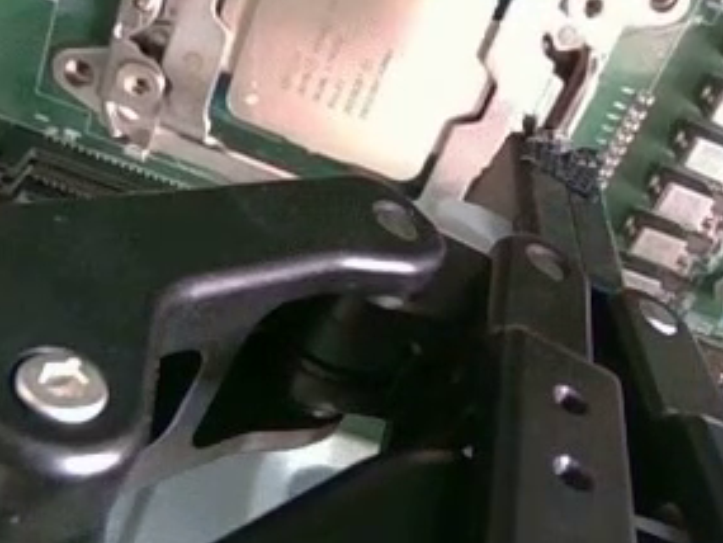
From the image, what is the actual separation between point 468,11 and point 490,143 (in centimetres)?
2.5

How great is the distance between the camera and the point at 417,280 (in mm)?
111

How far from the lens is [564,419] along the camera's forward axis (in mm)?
89

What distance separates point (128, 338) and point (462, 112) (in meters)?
0.114

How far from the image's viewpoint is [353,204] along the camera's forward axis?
0.379 feet

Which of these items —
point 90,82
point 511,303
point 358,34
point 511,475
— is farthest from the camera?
point 90,82

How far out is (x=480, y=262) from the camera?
0.123 meters

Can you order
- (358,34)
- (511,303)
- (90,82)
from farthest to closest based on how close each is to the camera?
(90,82) → (358,34) → (511,303)

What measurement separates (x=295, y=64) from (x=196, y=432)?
94mm

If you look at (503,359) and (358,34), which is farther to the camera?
(358,34)

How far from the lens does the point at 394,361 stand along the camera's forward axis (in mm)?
117

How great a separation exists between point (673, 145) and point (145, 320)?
13.6 cm

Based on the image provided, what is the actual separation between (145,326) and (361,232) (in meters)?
0.033

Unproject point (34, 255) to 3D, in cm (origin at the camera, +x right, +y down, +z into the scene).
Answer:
(-2.6, -0.1, 8.4)

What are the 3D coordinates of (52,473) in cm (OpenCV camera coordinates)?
(-2.0, 1.3, 6.8)

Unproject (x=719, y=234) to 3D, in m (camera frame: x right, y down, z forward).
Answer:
(0.073, -0.007, 0.199)

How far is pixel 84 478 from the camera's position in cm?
7.0

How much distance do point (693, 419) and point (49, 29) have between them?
0.470 feet

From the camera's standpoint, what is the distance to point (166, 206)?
98 mm

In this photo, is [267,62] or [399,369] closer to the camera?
[399,369]

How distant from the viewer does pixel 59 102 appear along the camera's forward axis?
19.9cm

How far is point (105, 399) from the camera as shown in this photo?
7.4 cm
